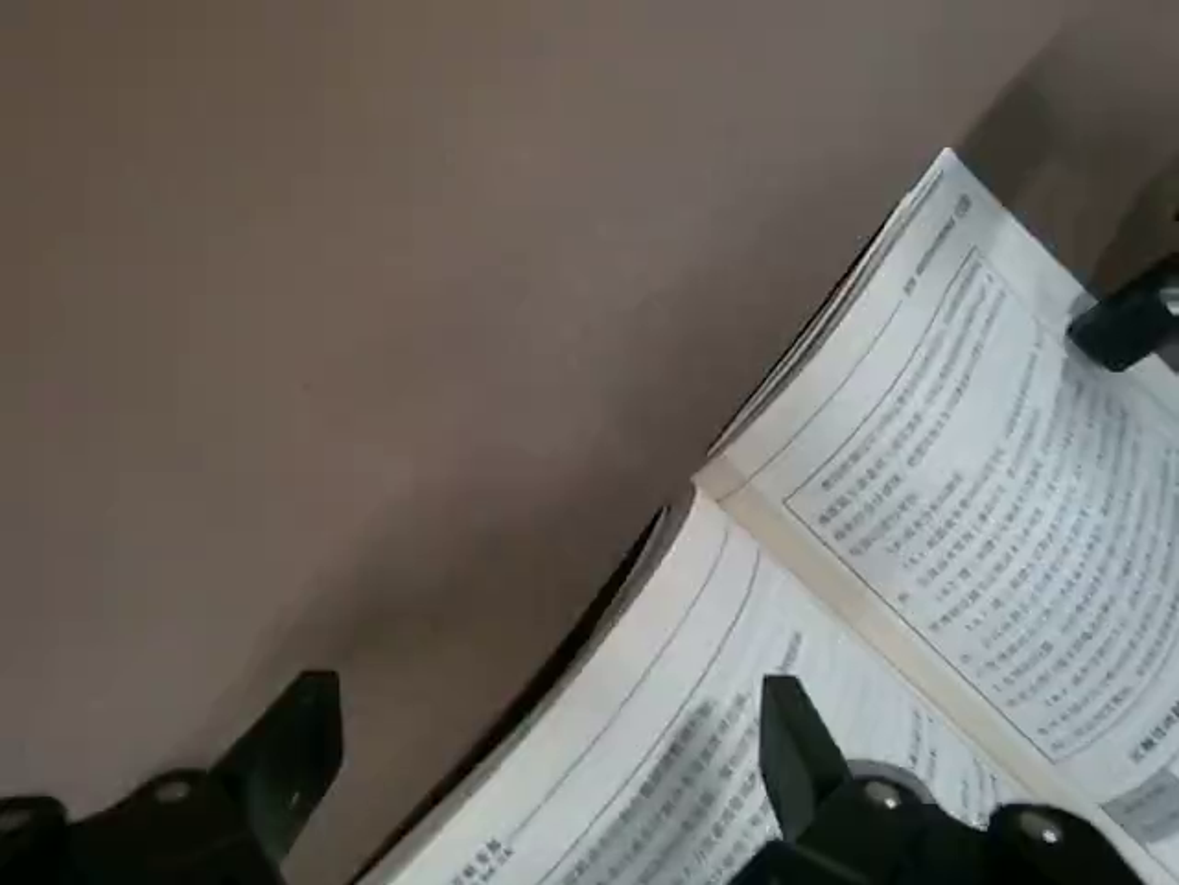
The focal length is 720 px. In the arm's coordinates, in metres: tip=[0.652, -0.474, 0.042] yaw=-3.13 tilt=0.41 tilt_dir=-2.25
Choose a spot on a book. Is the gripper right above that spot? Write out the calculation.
Book: pixel (927, 526)
Where the gripper would land: (544, 677)
Offset right in the picture ≈ 0.114 m
Offset up in the picture ≈ 0.039 m
Picture right, in the arm's axes = (cos(yaw), sin(yaw)) = (cos(-3.13), sin(-3.13)) = (-1.000, -0.012)
Picture up, in the arm's axes = (-sin(yaw), cos(yaw)) = (0.012, -1.000)
Move = offset right * picture right + offset up * picture up = 0.114 * (-1.000, -0.012) + 0.039 * (0.012, -1.000) = (-0.114, -0.040) m
Target = tip + move = (0.652, -0.474) + (-0.114, -0.040) = (0.538, -0.514) m
Length of the move = sqrt((-0.114)^2 + (-0.040)^2) = 0.121 m
Lined up (within 0.02 m)? 0.121 >= 0.02, so no
